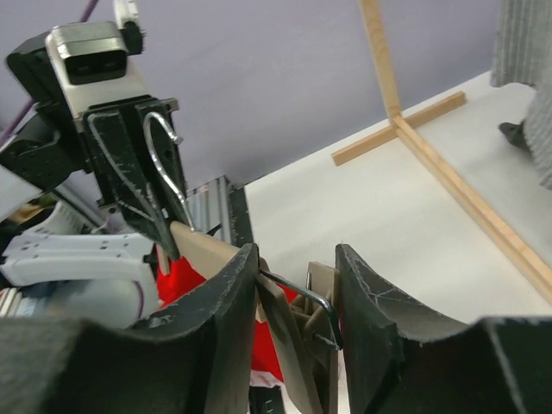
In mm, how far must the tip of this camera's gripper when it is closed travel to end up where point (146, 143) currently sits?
198

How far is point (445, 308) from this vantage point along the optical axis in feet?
1.47

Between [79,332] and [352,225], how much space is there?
58.3 centimetres

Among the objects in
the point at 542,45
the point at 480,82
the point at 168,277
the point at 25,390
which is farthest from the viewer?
the point at 480,82

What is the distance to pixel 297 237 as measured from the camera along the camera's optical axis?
635mm

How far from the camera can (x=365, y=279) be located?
3.94 inches

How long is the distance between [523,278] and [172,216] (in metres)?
0.41

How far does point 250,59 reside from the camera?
0.70 meters

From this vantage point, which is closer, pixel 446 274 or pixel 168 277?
pixel 168 277

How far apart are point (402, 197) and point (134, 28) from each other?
0.46 meters

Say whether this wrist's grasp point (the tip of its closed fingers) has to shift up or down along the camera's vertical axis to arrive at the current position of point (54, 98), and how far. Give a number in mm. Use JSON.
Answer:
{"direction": "up", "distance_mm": 116}

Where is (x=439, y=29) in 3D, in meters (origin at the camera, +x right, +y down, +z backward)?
(0.323, -0.351, -0.713)

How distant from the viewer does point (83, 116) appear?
0.938ft

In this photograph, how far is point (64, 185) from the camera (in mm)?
784

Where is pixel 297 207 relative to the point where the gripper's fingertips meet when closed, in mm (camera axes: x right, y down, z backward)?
(33, -17, -535)

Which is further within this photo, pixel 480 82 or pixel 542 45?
pixel 480 82

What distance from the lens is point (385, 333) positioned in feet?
0.20

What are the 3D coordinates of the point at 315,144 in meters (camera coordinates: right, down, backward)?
(0.090, -0.141, -0.841)

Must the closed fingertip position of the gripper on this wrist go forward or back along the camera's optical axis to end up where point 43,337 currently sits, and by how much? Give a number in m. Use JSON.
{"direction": "back", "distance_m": 0.114}

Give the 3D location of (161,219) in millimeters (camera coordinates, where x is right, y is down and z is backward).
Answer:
(-87, 10, -291)

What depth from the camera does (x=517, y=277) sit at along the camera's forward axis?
17.11 inches

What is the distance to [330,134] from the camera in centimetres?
82.9

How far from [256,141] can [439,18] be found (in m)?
0.44

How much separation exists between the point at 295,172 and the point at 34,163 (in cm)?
46.3

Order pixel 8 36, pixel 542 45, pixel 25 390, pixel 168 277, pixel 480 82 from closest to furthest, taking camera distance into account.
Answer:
pixel 25 390 → pixel 542 45 → pixel 168 277 → pixel 8 36 → pixel 480 82

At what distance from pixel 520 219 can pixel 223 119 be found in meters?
0.56

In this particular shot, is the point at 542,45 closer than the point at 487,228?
Yes
